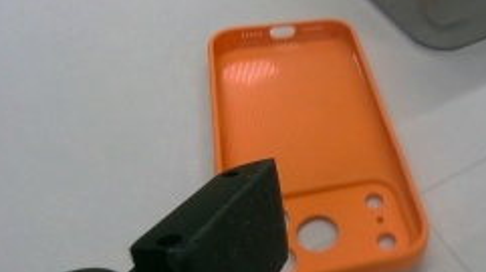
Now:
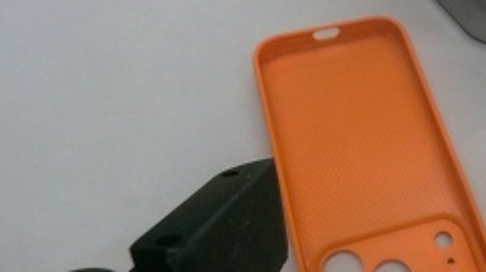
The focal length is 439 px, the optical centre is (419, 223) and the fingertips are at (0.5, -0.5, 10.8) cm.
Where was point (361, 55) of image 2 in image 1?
[313, 53]
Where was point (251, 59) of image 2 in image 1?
[207, 46]
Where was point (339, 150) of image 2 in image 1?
[281, 124]
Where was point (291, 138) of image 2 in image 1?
[235, 113]
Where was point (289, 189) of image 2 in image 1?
[226, 155]
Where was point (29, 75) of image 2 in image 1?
out of view
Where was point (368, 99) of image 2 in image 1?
[314, 85]
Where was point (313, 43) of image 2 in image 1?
[269, 39]
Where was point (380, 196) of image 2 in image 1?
[315, 161]
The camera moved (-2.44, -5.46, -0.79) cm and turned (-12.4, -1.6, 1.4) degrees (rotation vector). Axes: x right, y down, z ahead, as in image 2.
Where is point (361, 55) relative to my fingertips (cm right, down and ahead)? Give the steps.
Match in image 1: (313, 53)
Lens distortion: small
Without the rotation = (313, 53) rotated by (12.4, 1.6, -1.4) degrees = (308, -64)
Shift in y = -64 - 55 = -119 px
Pixels from centre = -64 - 223 = -287 px
Depth = (focal length · move down - pixels from centre · move ahead) / shift = (439 · (-5.46) - (-287) · (-0.79)) / (-119) = (-2396.94 - 226.73) / (-119) = -2623.67 / (-119) = 22.0 cm
Right of the camera = (x - centre x) · depth / focal length = (361 - 419) · 22.0 / 439 = -2.9 cm
Down from the camera = (y - centre y) · depth / focal length = (55 - 223) · 22.0 / 439 = -8.4 cm
From the fingertips = (right, down, depth) - fingertips = (-2.9, -8.4, 22.0) - (0.5, -0.5, 10.8) = (-3.4, -7.9, 11.2) cm
Is that point where the fingertips would close? no
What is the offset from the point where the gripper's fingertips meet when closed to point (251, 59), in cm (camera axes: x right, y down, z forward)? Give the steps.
Match in image 1: (207, 46)
Lens distortion: small
Without the rotation = (207, 46) rotated by (12.4, 1.6, -1.4) degrees = (192, -67)
Shift in y = -67 - 59 = -126 px
Pixels from centre = -67 - 223 = -290 px
Depth = (focal length · move down - pixels from centre · move ahead) / shift = (439 · (-5.46) - (-290) · (-0.79)) / (-126) = (-2396.94 - 229.1) / (-126) = -2626.04 / (-126) = 20.8 cm
Right of the camera = (x - centre x) · depth / focal length = (251 - 419) · 20.8 / 439 = -8.0 cm
Down from the camera = (y - centre y) · depth / focal length = (59 - 223) · 20.8 / 439 = -7.8 cm
From the fingertips = (right, down, depth) - fingertips = (-8.0, -7.8, 20.8) - (0.5, -0.5, 10.8) = (-8.5, -7.3, 10.0) cm
Is that point where the fingertips would close? no
